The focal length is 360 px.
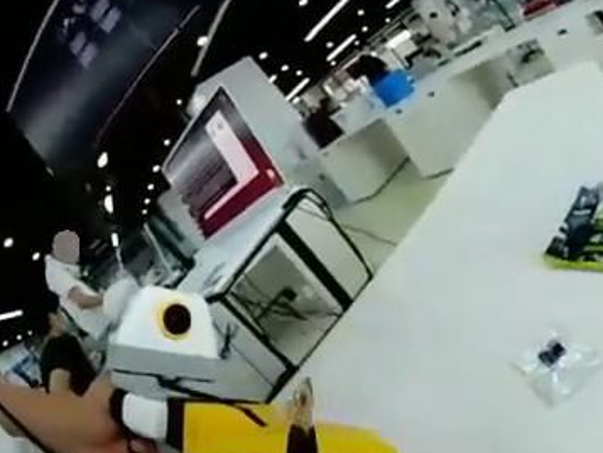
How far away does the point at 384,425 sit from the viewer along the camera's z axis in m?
0.299

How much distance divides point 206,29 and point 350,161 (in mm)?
2225

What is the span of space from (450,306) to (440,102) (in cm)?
263.7

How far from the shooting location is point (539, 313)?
275 millimetres

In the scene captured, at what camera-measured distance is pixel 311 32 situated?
5.044 metres

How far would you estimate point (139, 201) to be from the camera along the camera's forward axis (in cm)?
478.1

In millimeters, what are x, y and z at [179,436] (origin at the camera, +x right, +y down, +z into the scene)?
(-57, 95, 137)

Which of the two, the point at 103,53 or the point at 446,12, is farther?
the point at 446,12

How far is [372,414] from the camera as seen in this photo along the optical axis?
322 mm

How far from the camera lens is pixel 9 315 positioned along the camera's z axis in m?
4.085

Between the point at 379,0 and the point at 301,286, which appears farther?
the point at 379,0

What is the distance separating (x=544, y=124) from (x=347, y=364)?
617 mm

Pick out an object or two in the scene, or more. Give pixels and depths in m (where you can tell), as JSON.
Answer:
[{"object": "green-and-black sachet", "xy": [602, 227], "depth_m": 0.282}, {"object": "small clear packet", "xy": [553, 362]}]

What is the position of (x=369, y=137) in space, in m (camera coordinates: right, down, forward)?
(0.736, -0.988, 3.821)

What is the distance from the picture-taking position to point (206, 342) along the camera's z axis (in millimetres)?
237

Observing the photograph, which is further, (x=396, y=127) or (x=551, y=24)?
(x=396, y=127)

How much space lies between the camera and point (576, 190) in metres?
0.369

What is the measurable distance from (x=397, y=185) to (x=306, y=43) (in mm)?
3007
